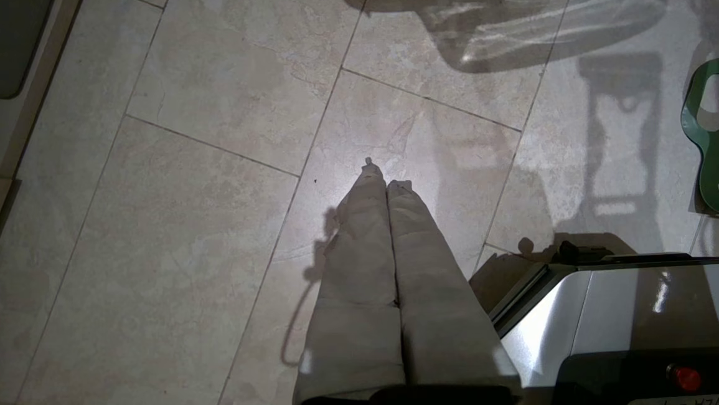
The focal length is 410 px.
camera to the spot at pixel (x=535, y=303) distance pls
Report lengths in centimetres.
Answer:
Approximately 45.3 cm.
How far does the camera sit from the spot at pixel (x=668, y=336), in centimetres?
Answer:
Approximately 45.1 cm.
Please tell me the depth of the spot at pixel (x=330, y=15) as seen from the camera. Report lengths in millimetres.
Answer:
Approximately 726 mm.
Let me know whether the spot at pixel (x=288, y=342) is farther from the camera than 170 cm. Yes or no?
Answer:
No.
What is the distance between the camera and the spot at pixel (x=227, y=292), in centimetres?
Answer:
Approximately 70.3 cm.
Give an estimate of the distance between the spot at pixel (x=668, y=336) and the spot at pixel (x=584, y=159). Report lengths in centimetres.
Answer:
Approximately 35.1 cm.
